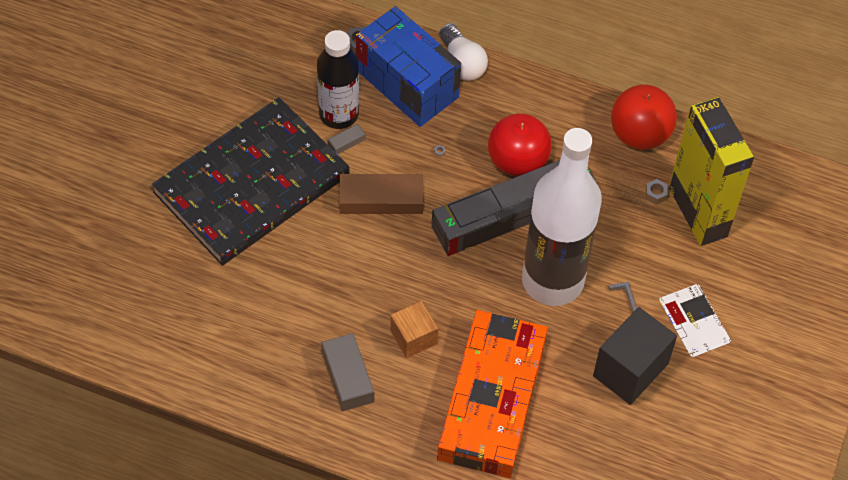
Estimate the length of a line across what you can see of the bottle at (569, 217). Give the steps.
Actual size ≈ 7.4 cm
Edge pixels: (531, 210), (596, 223)
Apparent size = sqrt((596 - 531)^2 + (223 - 210)^2) = 66 px
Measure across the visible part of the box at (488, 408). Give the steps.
Actual size ≈ 18.7 cm
Edge pixels: (473, 468), (511, 318)
Apparent size = sqrt((511 - 473)^2 + (468 - 318)^2) = 155 px
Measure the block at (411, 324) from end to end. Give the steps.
Actual size ≈ 5.3 cm
Edge pixels: (404, 309), (423, 350)
Apparent size = sqrt((423 - 404)^2 + (350 - 309)^2) = 45 px
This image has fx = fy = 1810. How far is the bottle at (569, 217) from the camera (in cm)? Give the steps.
Depth = focal length * actual size / apparent size = 1810 * 7.4 / 66 = 202.9 cm
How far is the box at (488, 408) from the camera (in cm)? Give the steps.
Depth = focal length * actual size / apparent size = 1810 * 18.7 / 155 = 218.4 cm
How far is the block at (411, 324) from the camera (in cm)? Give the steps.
Depth = focal length * actual size / apparent size = 1810 * 5.3 / 45 = 213.2 cm
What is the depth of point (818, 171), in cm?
228.0
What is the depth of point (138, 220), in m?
2.217
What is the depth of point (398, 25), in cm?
228.3
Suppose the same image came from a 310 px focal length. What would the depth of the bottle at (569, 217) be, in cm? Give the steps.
Depth = focal length * actual size / apparent size = 310 * 7.4 / 66 = 34.8 cm
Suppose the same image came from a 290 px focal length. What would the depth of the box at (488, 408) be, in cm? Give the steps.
Depth = focal length * actual size / apparent size = 290 * 18.7 / 155 = 35.0 cm
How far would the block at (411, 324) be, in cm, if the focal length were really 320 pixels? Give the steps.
Depth = focal length * actual size / apparent size = 320 * 5.3 / 45 = 37.7 cm
